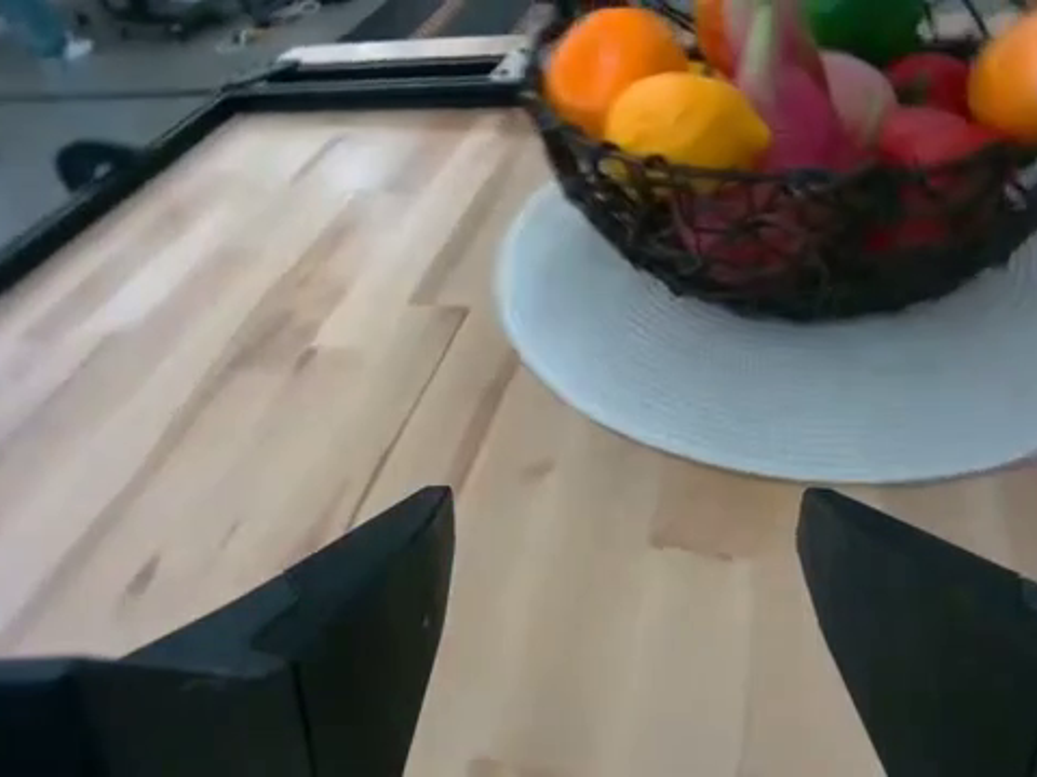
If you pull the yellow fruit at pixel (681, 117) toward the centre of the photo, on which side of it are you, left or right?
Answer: left
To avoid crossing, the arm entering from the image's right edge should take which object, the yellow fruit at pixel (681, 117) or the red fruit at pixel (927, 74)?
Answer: the red fruit
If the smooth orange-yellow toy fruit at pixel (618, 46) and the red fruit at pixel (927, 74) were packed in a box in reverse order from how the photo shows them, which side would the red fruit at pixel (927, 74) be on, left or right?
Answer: left
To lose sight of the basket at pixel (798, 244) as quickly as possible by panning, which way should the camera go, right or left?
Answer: left
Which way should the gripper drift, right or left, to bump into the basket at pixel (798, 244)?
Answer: right
